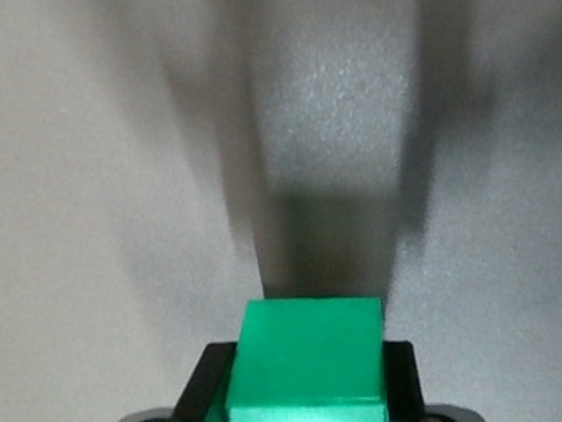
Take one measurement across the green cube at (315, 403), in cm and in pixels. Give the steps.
Physical size ≈ 3.3 cm
Opposite edges: (226, 406), (384, 402)
Size in pixels = √((384 − 226)² + (406 − 402)²) = 158 px
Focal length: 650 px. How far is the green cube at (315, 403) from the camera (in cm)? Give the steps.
Depth = focal length × physical size ÷ size in pixels = 650 × 3.3 ÷ 158 = 13.6 cm
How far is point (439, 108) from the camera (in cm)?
15.1
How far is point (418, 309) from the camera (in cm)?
18.8
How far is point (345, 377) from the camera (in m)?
0.139
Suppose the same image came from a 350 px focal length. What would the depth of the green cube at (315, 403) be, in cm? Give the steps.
Depth = focal length × physical size ÷ size in pixels = 350 × 3.3 ÷ 158 = 7.3 cm
